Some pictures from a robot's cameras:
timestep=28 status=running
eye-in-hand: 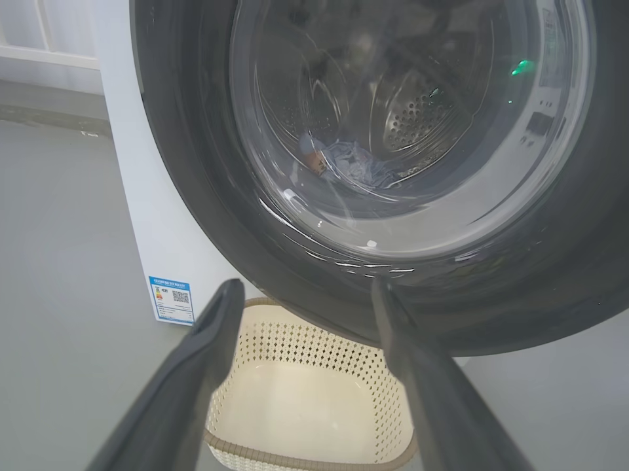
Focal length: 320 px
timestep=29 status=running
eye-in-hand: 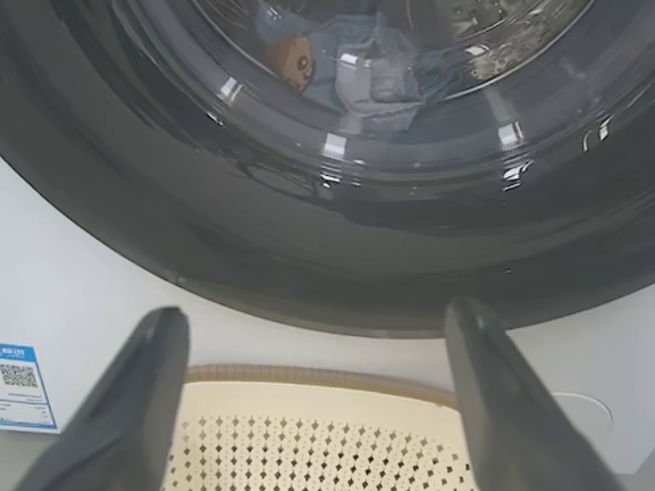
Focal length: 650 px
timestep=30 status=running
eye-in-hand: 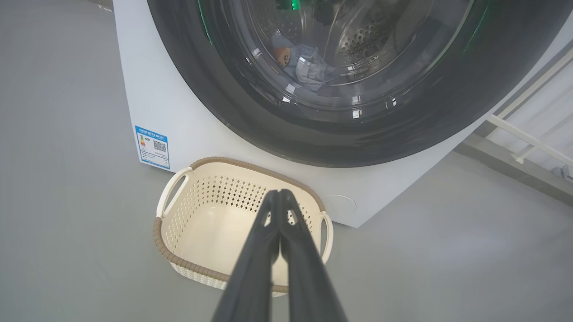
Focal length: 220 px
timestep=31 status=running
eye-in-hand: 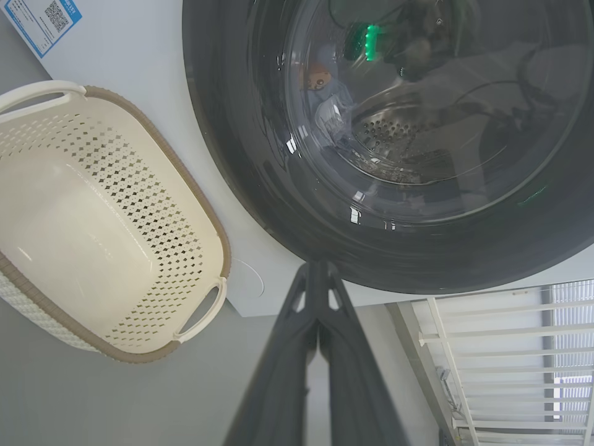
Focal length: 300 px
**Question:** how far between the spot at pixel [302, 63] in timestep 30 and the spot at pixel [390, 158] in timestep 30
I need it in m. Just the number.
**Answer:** 0.213

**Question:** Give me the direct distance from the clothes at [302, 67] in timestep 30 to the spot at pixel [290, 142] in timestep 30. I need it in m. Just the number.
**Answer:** 0.134

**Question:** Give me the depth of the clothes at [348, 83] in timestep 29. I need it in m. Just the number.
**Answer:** 0.391

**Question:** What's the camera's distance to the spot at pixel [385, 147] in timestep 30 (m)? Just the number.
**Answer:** 0.331

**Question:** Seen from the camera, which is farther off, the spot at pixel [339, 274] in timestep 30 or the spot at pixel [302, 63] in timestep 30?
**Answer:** spot at pixel [339, 274] in timestep 30

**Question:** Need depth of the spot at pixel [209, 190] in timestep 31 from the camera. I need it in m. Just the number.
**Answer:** 0.428

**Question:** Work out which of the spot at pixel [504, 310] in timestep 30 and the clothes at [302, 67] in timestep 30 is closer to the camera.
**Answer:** clothes at [302, 67] in timestep 30

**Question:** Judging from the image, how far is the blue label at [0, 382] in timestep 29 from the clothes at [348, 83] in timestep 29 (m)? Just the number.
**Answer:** 0.326

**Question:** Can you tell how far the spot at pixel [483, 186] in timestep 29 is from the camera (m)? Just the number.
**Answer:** 0.350

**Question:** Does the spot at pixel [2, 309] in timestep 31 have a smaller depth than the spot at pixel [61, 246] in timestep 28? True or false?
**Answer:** True.

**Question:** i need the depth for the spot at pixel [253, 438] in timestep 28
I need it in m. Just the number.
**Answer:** 0.449

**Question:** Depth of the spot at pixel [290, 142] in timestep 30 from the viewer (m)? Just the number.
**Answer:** 0.352

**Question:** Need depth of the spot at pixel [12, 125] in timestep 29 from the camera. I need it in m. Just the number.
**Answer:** 0.307

